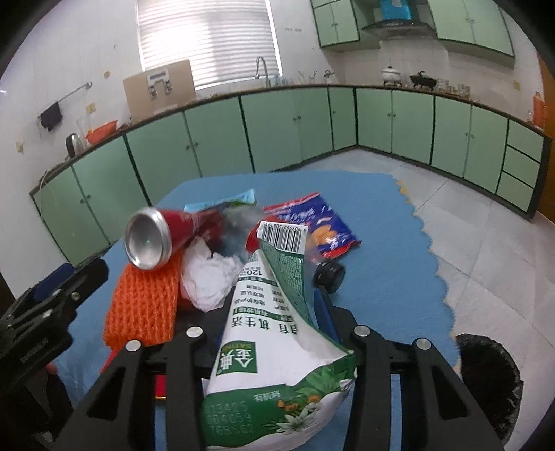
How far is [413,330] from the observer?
5.87 inches

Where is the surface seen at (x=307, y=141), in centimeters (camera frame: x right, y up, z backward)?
(27.7, 88.7, -183.1)

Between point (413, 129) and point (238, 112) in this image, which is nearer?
point (238, 112)

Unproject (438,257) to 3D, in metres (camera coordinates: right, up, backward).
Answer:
(0.775, -0.098, -0.816)

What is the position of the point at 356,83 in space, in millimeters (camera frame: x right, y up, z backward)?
(1062, 2084, -2190)

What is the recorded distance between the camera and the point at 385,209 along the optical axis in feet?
0.974

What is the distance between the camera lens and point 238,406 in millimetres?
47

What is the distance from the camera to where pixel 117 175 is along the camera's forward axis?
1095 mm

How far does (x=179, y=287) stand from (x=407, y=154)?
2262 millimetres

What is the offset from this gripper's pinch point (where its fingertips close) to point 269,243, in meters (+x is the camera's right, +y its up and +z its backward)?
(-0.007, 0.032, -0.023)

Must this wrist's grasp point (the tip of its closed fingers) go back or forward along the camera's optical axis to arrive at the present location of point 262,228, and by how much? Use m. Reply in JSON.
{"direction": "forward", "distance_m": 0.033}

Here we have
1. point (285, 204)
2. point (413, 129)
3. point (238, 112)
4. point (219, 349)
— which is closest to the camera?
point (219, 349)

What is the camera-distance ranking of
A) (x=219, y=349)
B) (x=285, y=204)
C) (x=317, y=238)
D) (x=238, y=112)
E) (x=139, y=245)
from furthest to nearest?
(x=238, y=112) > (x=285, y=204) > (x=317, y=238) > (x=139, y=245) > (x=219, y=349)

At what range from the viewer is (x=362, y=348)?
7.0 cm

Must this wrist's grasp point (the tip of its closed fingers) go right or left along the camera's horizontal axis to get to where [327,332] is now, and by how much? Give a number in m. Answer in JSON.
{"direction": "right", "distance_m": 0.021}

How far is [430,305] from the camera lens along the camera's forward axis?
161 millimetres

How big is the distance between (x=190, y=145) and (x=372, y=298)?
59.32 inches

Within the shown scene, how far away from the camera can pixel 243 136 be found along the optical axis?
1.498 metres

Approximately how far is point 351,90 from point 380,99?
1.134 feet

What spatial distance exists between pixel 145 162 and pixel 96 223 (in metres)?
0.578

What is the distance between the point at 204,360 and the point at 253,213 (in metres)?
0.189

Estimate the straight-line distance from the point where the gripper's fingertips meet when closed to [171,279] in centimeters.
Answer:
9.4

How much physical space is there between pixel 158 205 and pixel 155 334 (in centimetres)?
43.1

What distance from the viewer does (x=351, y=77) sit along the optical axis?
7.186 ft

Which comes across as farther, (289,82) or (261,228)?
(289,82)

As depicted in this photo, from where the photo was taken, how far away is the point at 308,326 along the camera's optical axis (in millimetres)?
84

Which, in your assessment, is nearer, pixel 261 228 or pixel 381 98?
pixel 261 228
